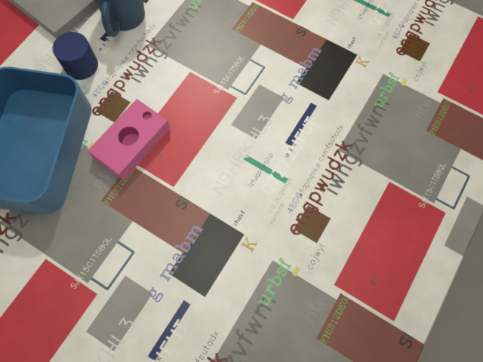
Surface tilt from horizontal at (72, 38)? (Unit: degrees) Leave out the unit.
0

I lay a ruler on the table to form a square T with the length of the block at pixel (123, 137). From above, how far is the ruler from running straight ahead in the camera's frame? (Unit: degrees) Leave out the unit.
53

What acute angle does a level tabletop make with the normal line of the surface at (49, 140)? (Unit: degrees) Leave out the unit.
90

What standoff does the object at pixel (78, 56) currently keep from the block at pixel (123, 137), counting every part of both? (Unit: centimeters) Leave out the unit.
8.7

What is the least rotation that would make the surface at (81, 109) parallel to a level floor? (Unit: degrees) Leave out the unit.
90

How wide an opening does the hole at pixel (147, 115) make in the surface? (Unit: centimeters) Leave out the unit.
1.2

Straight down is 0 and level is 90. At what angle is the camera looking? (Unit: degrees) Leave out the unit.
19

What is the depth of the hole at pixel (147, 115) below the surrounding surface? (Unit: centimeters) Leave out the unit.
0.8

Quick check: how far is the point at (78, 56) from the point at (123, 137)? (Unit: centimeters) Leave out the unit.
12.1

